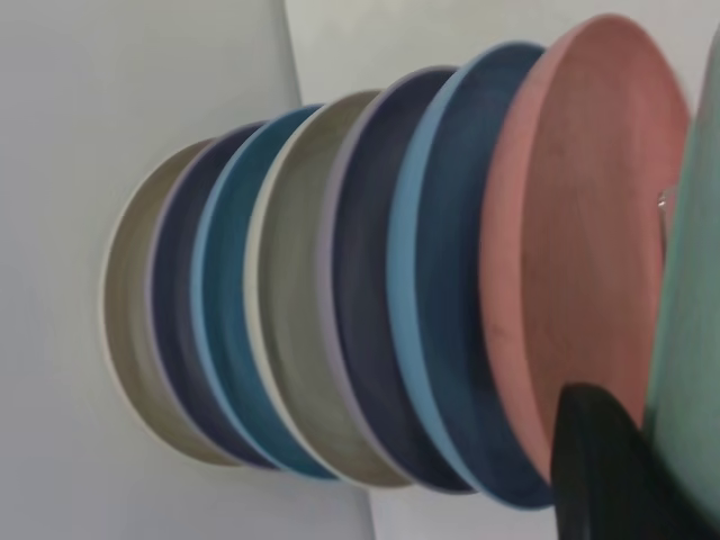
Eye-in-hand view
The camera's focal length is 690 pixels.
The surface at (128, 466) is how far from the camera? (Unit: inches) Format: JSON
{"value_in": 14.8}
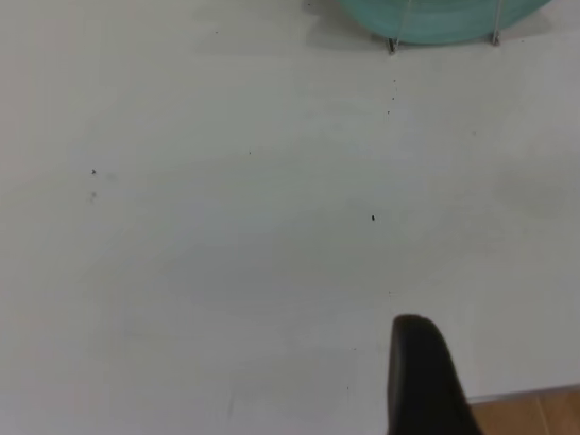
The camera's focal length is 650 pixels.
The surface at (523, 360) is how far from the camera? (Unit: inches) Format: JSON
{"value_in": 17.2}
